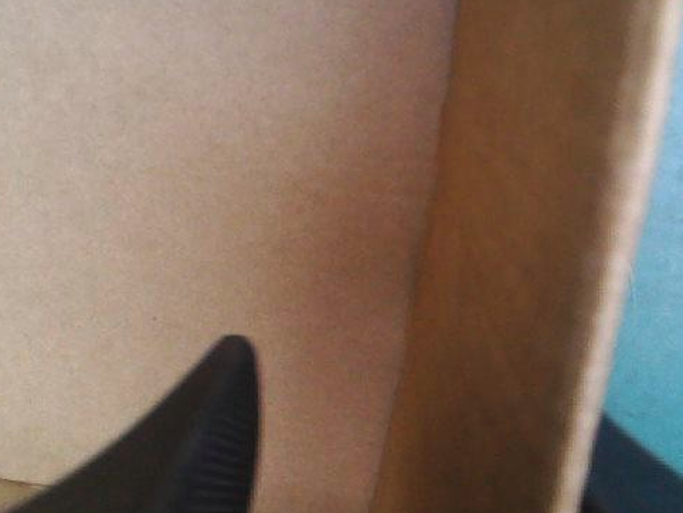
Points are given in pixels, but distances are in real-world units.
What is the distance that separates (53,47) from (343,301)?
0.09m

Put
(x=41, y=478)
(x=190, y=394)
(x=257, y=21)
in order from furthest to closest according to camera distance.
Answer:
(x=41, y=478), (x=257, y=21), (x=190, y=394)

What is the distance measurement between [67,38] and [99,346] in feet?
0.24

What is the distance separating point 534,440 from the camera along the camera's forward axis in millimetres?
75

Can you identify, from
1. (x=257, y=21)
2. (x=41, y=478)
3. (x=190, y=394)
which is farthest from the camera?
(x=41, y=478)

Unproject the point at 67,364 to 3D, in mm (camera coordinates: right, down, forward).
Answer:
(-67, 26, 179)

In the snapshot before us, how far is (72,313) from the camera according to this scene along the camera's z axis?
17.4 cm

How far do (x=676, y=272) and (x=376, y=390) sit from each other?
0.07m

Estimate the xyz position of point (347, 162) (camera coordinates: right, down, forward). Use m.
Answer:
(0.001, -0.021, 0.156)

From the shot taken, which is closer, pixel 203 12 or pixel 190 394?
pixel 190 394

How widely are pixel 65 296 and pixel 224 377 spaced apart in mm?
85

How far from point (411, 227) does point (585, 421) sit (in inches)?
3.58

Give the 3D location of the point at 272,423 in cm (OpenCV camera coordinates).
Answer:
(-1.7, 4.1, 17.9)

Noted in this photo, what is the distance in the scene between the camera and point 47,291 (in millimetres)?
173

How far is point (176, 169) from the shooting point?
0.525 ft

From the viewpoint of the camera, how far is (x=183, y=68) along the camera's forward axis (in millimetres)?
153

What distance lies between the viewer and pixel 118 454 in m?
0.09

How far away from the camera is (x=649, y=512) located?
7.3 cm

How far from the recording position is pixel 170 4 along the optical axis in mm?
148

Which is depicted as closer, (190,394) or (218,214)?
(190,394)

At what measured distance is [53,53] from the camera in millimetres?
154

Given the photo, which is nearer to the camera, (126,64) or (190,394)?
(190,394)

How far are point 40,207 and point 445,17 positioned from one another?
0.10 m
